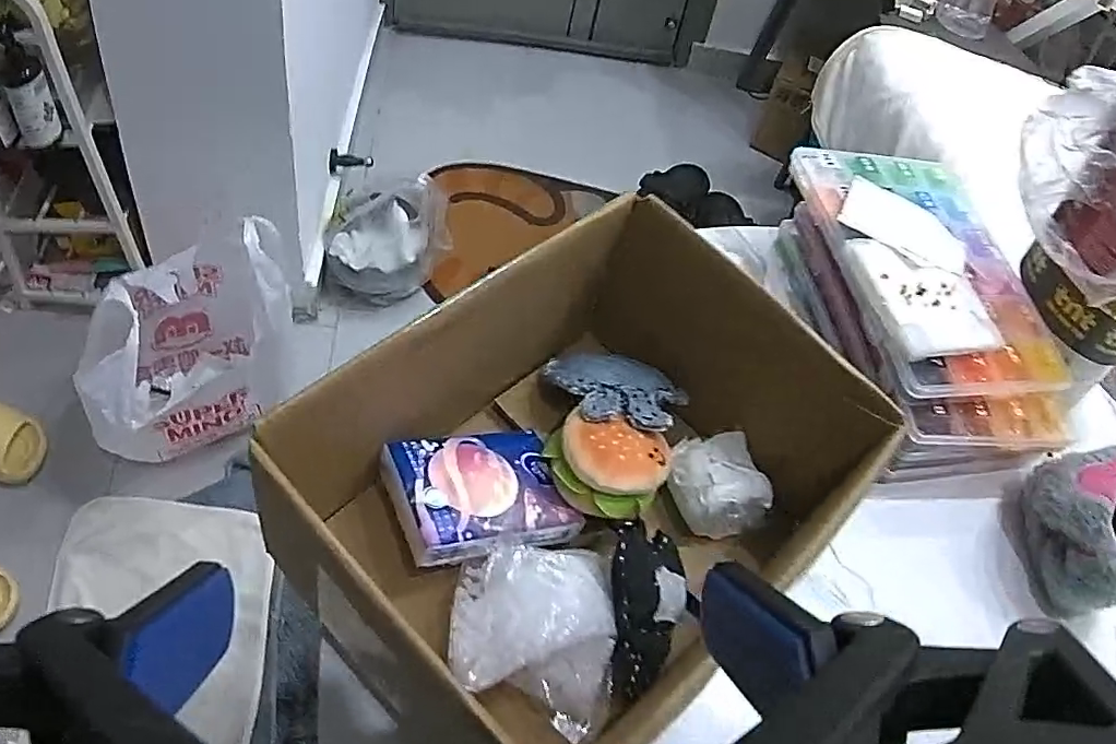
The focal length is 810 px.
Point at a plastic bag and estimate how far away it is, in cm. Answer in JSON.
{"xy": [185, 346], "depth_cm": 98.5}
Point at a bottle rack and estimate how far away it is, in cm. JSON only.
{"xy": [33, 223], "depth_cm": 111.0}
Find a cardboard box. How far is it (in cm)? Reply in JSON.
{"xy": [633, 283], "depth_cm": 37.3}
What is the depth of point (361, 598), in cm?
24.0
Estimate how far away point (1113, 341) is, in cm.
37.6
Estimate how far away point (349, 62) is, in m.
1.458
